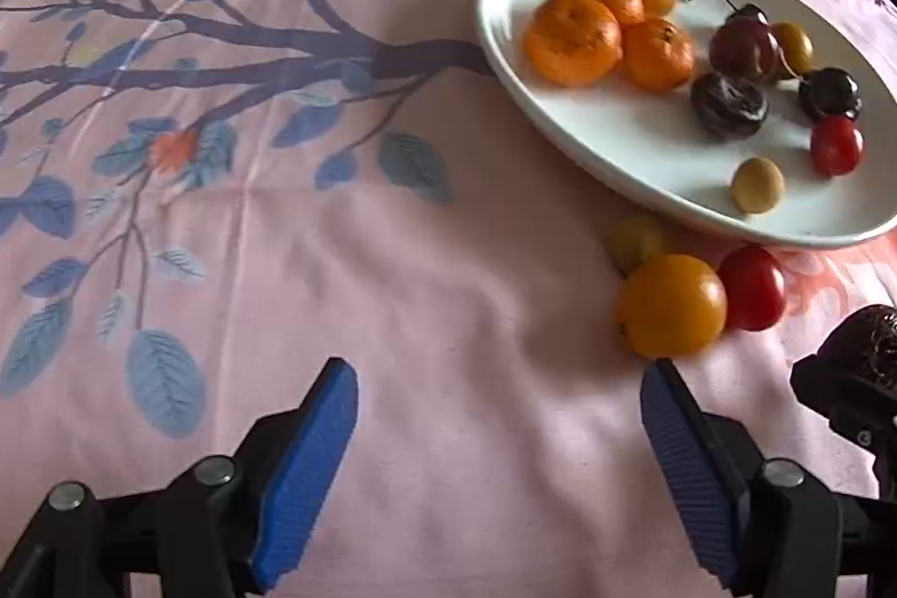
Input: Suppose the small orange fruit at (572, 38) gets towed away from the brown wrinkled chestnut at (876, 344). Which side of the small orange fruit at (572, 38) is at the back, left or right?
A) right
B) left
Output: A
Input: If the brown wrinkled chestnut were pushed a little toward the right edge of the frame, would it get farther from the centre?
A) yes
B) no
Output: A
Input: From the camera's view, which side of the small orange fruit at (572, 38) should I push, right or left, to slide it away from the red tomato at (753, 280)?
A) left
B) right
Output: B
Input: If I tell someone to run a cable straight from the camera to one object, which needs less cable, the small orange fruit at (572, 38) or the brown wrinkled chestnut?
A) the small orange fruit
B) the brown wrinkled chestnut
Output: B
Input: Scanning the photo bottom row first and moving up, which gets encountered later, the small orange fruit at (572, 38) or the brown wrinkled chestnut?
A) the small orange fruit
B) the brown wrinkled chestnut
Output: A
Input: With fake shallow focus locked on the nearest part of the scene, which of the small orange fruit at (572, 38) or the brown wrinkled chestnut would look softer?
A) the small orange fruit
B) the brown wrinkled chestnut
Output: A
